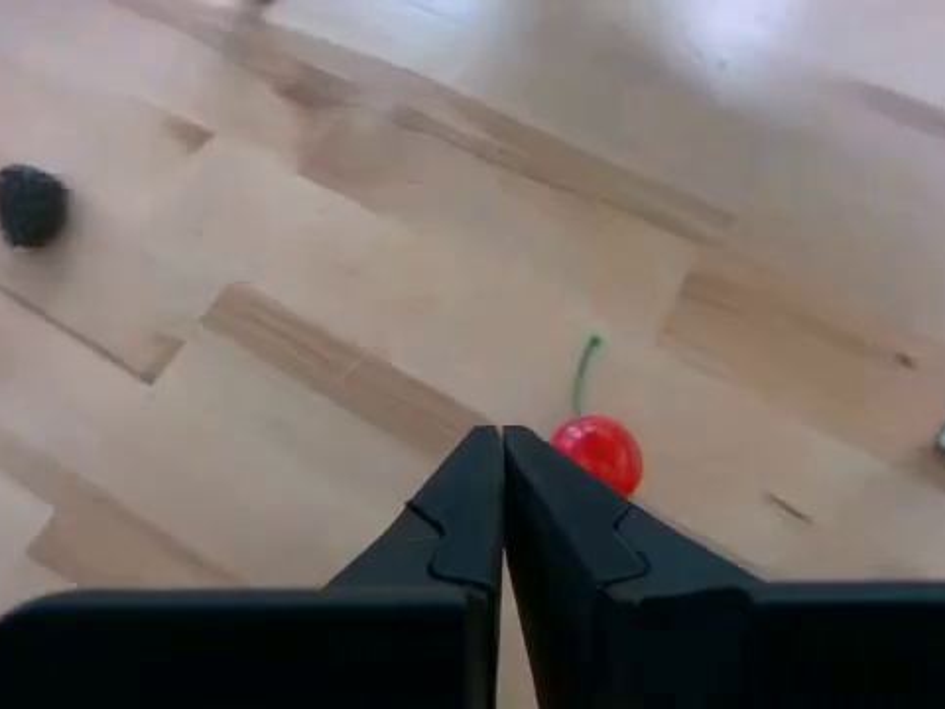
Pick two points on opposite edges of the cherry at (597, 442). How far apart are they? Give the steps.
True size: about 2.4 cm
Opposite edges: (568, 422), (643, 475)
Size in pixels = sqrt((643 - 568)^2 + (475 - 422)^2) = 92 px
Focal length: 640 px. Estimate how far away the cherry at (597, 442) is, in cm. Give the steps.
Depth = focal length * true size / size in pixels = 640 * 2.4 / 92 = 16.7 cm
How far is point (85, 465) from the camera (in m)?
0.191
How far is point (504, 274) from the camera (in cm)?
20.6
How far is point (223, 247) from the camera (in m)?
0.216
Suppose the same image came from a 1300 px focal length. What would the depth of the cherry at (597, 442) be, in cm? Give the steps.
Depth = focal length * true size / size in pixels = 1300 * 2.4 / 92 = 33.9 cm
